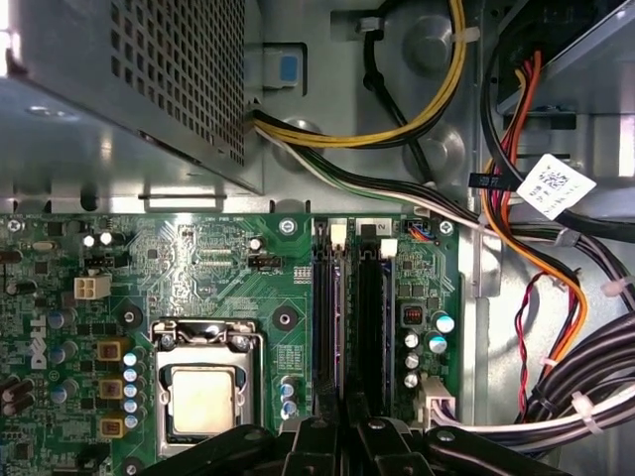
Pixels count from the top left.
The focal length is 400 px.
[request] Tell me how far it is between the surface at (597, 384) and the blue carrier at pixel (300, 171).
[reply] I don't see the blue carrier anywhere in the frame.
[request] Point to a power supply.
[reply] (129, 88)
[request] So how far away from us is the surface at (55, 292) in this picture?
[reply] 189 millimeters
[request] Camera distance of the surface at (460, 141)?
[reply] 188 millimeters
